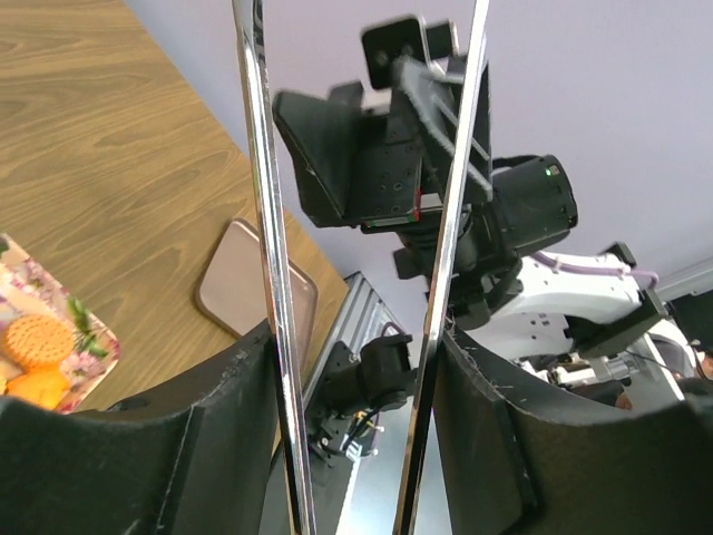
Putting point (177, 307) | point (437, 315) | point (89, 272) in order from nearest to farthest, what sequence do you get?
point (437, 315) → point (89, 272) → point (177, 307)

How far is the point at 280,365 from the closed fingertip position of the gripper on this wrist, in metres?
0.036

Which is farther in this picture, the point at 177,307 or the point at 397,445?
the point at 397,445

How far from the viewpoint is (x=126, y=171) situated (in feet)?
1.706

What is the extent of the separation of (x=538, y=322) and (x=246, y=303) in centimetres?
36.7

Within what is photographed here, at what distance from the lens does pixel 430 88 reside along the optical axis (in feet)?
0.616

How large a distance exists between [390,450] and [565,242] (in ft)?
1.614

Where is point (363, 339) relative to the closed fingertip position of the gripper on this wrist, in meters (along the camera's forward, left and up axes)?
(0.634, -0.008, -0.106)

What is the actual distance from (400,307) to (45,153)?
2.155 ft

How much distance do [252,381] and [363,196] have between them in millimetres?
154

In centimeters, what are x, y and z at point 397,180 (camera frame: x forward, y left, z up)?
(23.4, -2.0, 4.9)

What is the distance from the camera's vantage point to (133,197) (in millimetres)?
509

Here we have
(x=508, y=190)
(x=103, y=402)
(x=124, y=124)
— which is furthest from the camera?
(x=124, y=124)

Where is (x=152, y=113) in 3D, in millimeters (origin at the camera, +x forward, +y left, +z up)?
(605, 292, 221)

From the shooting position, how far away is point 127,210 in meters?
0.495

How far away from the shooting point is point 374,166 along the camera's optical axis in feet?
0.803

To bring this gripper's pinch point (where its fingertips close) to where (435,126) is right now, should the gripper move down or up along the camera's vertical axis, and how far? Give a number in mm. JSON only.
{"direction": "up", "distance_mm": 78}

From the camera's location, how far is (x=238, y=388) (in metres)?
0.091

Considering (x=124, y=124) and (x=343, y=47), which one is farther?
(x=343, y=47)

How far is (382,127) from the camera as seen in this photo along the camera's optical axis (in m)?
0.257

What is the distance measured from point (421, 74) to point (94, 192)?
0.427 m

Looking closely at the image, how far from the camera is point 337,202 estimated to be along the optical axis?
0.763ft

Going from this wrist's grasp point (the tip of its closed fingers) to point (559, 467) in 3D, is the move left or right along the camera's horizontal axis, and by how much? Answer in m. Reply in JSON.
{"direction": "right", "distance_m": 0.026}

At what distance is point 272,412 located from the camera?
0.408 ft

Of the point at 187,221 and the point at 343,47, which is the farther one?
the point at 343,47

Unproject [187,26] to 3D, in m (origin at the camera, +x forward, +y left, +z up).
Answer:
(0.724, 0.290, 0.411)

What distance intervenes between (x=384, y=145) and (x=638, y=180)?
0.674 metres
